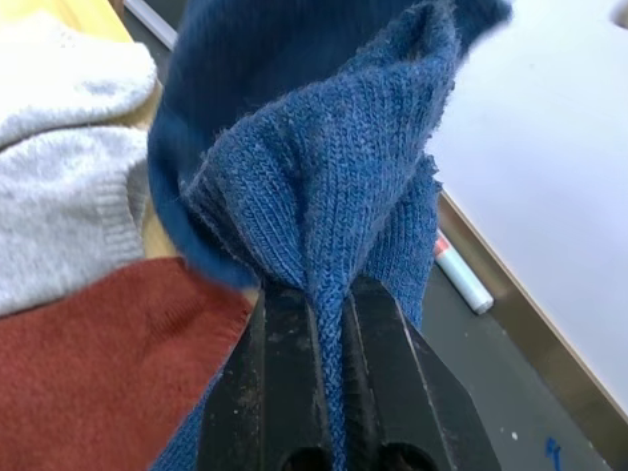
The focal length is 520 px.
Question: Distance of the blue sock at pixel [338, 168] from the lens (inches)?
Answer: About 3.5 inches

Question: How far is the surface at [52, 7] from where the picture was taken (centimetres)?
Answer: About 31.2 centimetres

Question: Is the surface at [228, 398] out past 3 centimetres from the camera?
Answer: Yep

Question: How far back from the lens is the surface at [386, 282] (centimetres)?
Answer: About 10.2 centimetres

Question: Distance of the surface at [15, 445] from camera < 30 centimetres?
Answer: Yep

